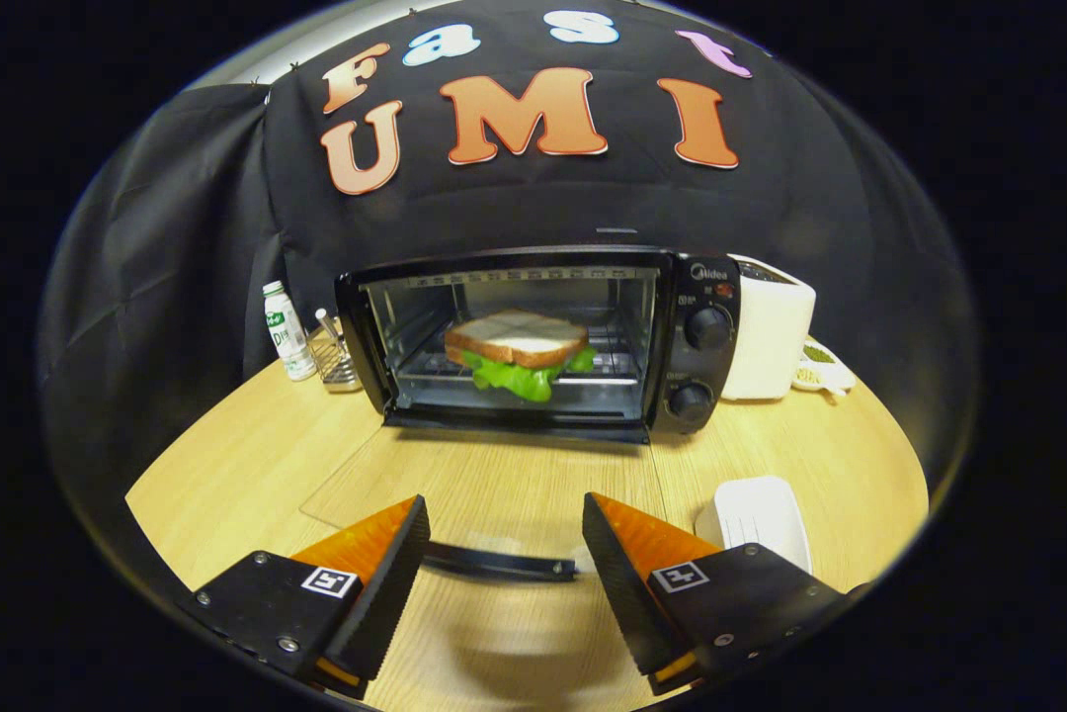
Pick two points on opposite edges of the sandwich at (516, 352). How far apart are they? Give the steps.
True size: about 12.8 cm
Edges: (445, 337), (591, 369)
Size in pixels = sqrt((591 - 445)^2 + (369 - 337)^2) = 149 px
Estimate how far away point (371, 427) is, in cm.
33.8
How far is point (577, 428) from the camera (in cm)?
26.5
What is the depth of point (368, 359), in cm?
27.0
